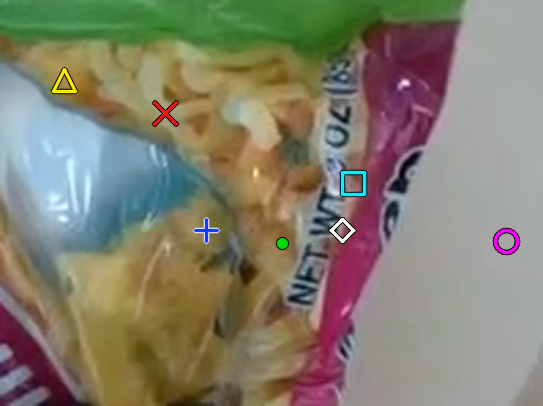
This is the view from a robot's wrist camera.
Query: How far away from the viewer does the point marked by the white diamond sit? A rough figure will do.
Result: The point marked by the white diamond appears at a camera distance of 102 mm.
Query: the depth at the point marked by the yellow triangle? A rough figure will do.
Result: The scene depth at the point marked by the yellow triangle is 92 mm.
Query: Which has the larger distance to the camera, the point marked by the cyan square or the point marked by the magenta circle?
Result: Between the point marked by the cyan square and the point marked by the magenta circle, the greater distance from the camera belongs to the point marked by the magenta circle.
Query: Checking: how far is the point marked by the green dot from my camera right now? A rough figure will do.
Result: In this image, the depth of the point marked by the green dot is roughly 100 mm.
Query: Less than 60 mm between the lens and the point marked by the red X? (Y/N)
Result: N.
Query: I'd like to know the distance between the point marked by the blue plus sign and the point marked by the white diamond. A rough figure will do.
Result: As the crow flies, the point marked by the blue plus sign to the point marked by the white diamond is 15 mm.
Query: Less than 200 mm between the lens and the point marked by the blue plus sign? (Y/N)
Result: Y.
